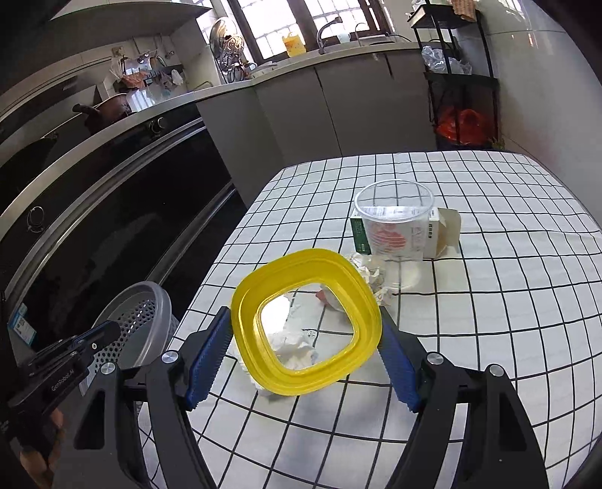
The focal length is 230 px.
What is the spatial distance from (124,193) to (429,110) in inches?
50.68

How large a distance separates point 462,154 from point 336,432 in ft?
1.773

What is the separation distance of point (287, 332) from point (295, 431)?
10.2cm

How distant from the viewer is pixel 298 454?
5.27 inches

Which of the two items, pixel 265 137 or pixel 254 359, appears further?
pixel 265 137

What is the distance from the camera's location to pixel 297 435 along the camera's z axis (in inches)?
5.84

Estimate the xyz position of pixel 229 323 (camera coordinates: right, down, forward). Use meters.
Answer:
(-0.037, 0.034, 0.110)

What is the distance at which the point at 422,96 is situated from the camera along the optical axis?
0.807m

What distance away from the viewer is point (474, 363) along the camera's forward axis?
0.456ft

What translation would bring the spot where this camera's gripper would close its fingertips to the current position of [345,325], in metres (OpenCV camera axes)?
(0.041, 0.031, 0.086)

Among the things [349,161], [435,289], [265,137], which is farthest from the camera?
[265,137]

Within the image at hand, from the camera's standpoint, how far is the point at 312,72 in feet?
2.894

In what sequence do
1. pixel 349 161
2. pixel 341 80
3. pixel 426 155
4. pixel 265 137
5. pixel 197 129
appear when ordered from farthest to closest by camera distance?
pixel 265 137
pixel 341 80
pixel 197 129
pixel 349 161
pixel 426 155

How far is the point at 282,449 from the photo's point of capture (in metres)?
0.141

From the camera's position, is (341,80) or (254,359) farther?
(341,80)

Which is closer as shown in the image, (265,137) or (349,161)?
(349,161)

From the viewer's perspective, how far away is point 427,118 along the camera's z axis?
0.878 metres

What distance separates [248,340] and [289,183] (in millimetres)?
458

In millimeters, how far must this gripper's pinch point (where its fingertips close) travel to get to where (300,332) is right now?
102

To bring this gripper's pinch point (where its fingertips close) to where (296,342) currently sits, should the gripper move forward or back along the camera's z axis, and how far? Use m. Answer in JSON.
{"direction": "forward", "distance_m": 0.077}

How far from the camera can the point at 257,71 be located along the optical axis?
3.908 ft

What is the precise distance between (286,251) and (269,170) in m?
0.959

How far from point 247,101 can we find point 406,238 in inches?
44.22

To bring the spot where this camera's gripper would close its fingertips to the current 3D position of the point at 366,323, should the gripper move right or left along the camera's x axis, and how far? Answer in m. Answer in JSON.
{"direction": "right", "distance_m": 0.031}

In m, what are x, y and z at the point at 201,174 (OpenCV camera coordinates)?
(-0.359, -0.291, 0.726)

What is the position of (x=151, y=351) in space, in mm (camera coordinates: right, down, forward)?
(-201, 127, 242)

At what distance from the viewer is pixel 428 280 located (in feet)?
0.715
